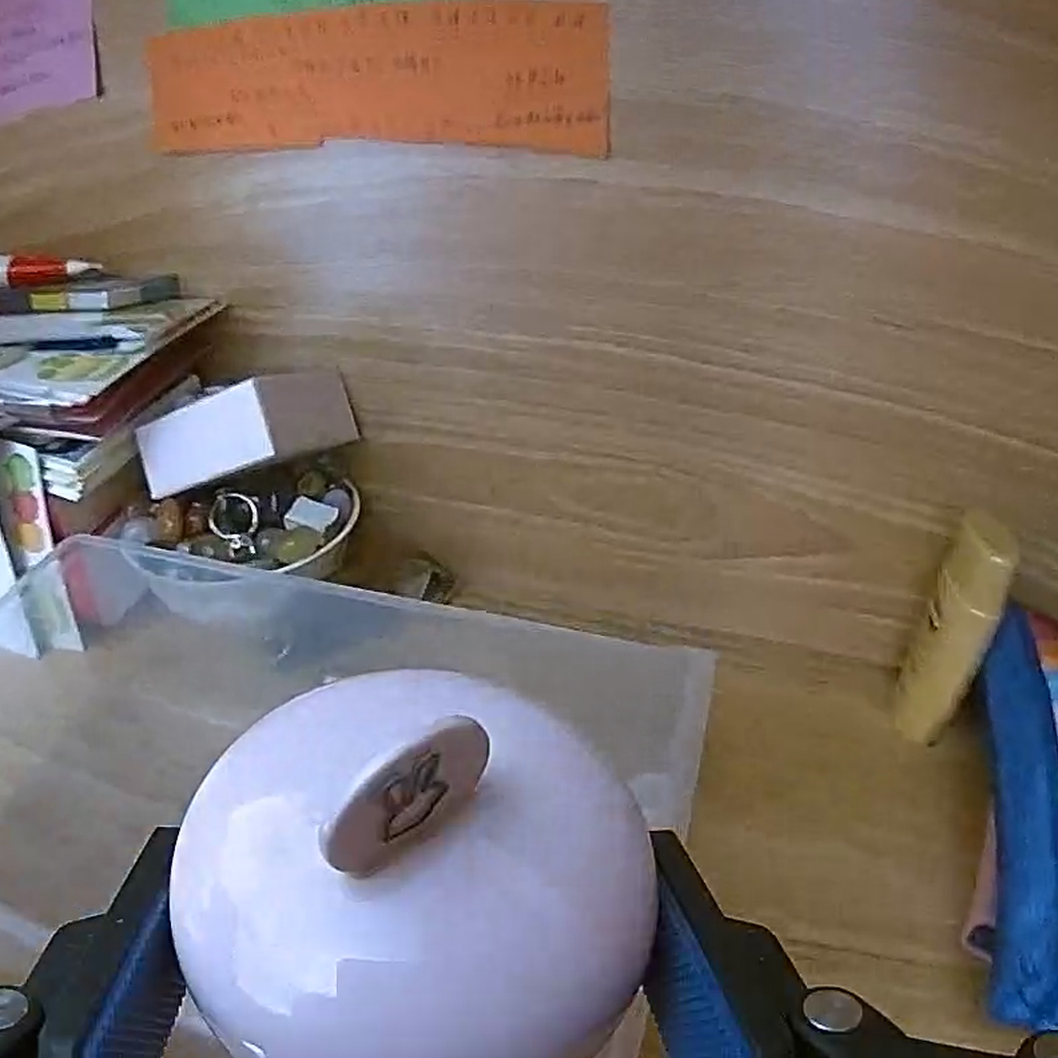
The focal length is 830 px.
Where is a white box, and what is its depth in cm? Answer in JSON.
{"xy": [285, 416], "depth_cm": 33.0}
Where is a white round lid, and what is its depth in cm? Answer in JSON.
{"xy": [410, 879], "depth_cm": 8.3}
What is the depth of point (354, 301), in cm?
34.5
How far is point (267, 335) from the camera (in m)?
0.372
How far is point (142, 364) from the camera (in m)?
0.332
